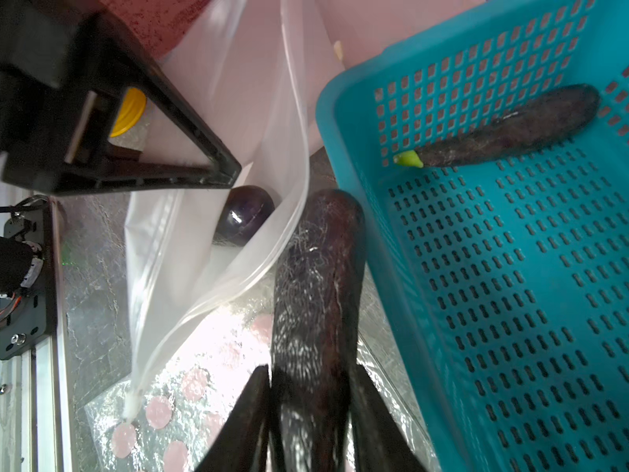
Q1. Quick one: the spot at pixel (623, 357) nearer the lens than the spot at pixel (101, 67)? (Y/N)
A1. N

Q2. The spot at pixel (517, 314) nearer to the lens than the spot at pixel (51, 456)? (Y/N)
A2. Y

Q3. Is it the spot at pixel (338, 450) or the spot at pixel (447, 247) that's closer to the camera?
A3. The spot at pixel (338, 450)

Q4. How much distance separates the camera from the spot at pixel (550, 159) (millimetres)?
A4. 243 millimetres

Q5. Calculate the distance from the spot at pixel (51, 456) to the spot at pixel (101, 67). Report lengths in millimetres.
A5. 366 millimetres

